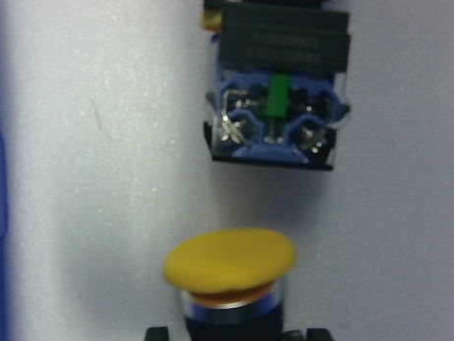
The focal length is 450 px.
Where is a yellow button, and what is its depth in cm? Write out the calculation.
Location: (235, 259)
Edge pixels: (164, 268), (294, 252)
Size in pixels = √((294 - 164)² + (268 - 252)²) = 131 px
Actual size ≈ 3.8 cm
Depth = focal length · actual size / size in pixels = 450 · 3.8 / 131 = 13.1 cm
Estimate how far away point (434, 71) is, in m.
0.142
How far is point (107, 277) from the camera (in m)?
0.153
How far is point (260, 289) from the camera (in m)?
0.121
